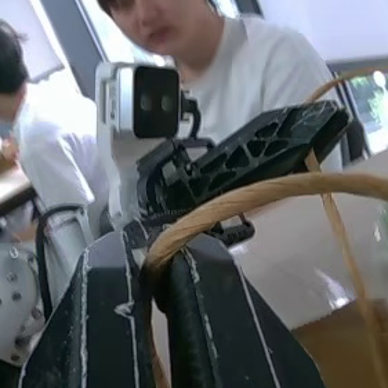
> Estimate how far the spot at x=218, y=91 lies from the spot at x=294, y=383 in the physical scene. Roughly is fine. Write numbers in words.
ninety-one centimetres
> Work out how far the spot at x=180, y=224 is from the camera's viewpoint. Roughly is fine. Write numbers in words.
nine centimetres
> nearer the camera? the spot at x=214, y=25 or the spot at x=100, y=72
the spot at x=100, y=72
